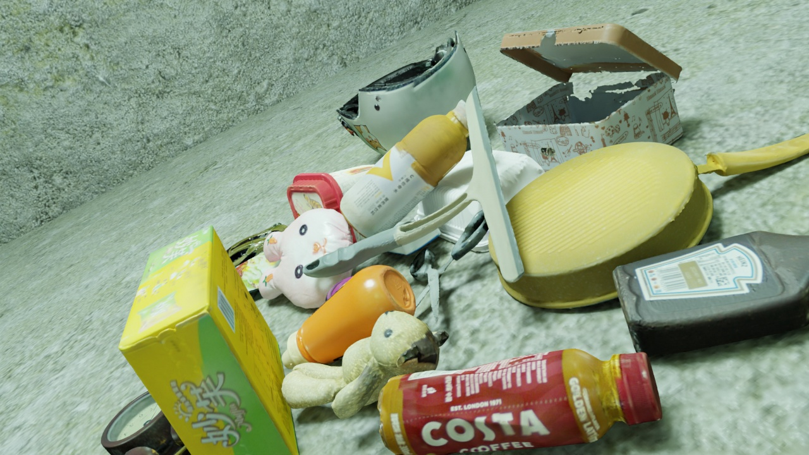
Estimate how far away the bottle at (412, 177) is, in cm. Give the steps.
Edge pixels: (351, 226), (466, 117)
True size: about 18.2 cm
Size in the image = sqrt((466 - 351)^2 + (226 - 117)^2) = 158 px
Focal length: about 580 px
Distance = focal length * true size / size in the image = 580 * 18.2 / 158 = 66.8 cm
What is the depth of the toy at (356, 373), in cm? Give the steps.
Edge pixels: (291, 407), (430, 329)
True size: about 13.2 cm
Size in the image = sqrt((430 - 291)^2 + (407 - 329)^2) = 159 px
Distance = focal length * true size / size in the image = 580 * 13.2 / 159 = 48.2 cm
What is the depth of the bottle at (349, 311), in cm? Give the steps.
Edge pixels: (282, 361), (409, 284)
True size: about 13.9 cm
Size in the image = sqrt((409 - 282)^2 + (361 - 284)^2) = 149 px
Distance = focal length * true size / size in the image = 580 * 13.9 / 149 = 54.1 cm
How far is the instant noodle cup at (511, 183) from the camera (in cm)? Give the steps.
Edge pixels: (507, 151), (444, 239)
True size: about 13.0 cm
Size in the image = sqrt((507 - 444)^2 + (239 - 151)^2) = 108 px
Distance = focal length * true size / size in the image = 580 * 13.0 / 108 = 69.8 cm
